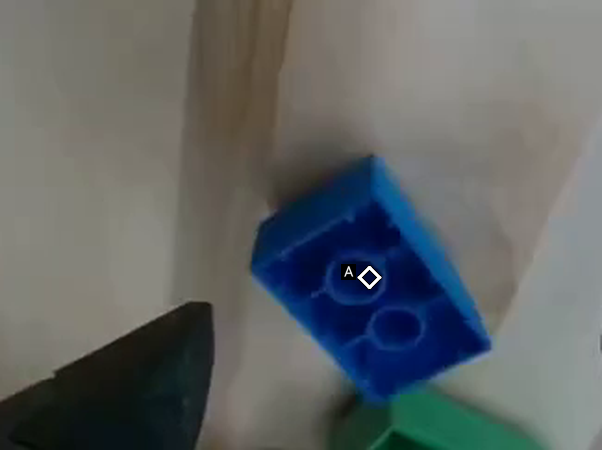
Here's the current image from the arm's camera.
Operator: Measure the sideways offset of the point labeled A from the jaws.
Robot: left: 0.6 cm
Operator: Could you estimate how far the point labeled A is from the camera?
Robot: 13.5 cm
